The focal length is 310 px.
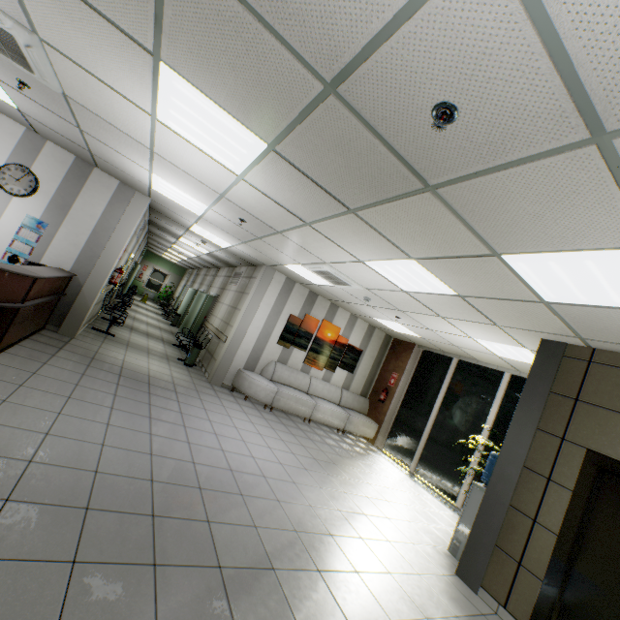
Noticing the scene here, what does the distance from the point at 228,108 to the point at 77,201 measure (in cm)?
538

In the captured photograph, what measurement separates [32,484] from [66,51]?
11.9 feet

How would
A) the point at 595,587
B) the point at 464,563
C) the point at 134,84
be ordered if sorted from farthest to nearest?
the point at 464,563 → the point at 595,587 → the point at 134,84

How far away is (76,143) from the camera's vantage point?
5.25 m

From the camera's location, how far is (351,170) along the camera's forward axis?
254 cm

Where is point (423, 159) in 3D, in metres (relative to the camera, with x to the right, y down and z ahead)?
(0.76, -1.01, 2.08)

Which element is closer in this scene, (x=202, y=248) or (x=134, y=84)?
(x=134, y=84)

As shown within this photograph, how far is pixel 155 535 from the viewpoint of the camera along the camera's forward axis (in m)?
2.43

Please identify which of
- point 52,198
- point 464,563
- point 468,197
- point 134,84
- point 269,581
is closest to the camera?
point 468,197

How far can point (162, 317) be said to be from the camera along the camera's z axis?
16516 mm

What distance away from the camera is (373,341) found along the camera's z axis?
32.8 ft

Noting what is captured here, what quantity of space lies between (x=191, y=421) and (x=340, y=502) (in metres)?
2.55

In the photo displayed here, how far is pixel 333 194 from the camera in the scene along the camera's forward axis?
3043mm

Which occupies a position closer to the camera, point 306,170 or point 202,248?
point 306,170

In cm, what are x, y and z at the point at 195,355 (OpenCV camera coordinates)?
(-311, 122, 841)

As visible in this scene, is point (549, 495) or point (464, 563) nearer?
point (549, 495)

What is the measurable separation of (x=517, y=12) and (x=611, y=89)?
508 mm

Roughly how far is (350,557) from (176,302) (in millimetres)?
19136

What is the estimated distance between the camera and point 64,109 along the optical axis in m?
4.03

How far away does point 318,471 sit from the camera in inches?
207

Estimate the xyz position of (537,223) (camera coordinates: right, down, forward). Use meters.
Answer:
(1.60, -0.61, 2.18)

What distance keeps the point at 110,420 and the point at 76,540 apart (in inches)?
76.0

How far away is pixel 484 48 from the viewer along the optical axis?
1316 millimetres
